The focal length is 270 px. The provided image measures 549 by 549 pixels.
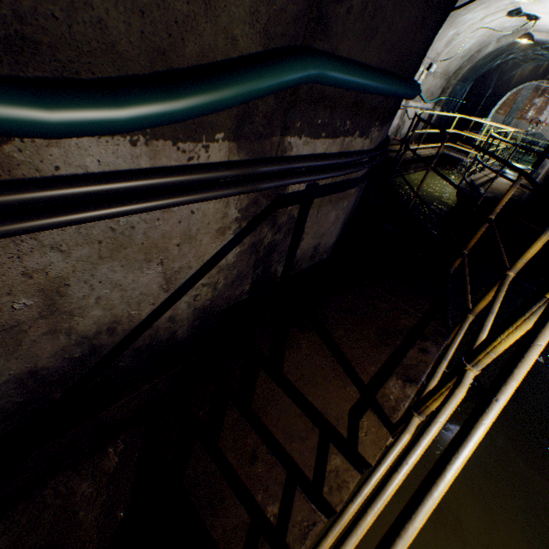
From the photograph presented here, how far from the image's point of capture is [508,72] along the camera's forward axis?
1386 cm

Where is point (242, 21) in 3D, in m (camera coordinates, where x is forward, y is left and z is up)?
(1.05, 0.12, 0.97)

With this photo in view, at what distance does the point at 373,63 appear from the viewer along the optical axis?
1.71 m

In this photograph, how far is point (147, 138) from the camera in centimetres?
108

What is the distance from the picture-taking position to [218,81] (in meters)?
1.00

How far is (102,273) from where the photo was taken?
1.28 meters

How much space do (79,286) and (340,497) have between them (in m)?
1.74

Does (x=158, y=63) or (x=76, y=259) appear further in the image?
(x=76, y=259)

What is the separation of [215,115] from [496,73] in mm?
19670

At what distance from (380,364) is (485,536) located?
169cm

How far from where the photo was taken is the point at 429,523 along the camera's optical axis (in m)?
2.19

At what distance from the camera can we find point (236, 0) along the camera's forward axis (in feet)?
3.26

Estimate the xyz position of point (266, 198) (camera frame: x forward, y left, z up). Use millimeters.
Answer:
(1785, 53, 494)

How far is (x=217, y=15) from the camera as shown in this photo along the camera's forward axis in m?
0.98

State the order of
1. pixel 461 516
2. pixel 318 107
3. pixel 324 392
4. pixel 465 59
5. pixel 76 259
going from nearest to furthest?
1. pixel 76 259
2. pixel 318 107
3. pixel 324 392
4. pixel 461 516
5. pixel 465 59

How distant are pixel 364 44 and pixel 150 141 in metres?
1.35

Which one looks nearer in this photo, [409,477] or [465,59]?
[409,477]

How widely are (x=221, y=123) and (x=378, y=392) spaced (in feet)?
6.19

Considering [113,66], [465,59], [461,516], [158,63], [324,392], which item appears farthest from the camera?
[465,59]

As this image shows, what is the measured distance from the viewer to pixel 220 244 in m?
1.74

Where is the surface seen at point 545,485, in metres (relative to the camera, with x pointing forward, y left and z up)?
(2.61, -2.57, -2.00)

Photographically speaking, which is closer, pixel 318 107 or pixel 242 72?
pixel 242 72

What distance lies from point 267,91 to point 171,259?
951mm
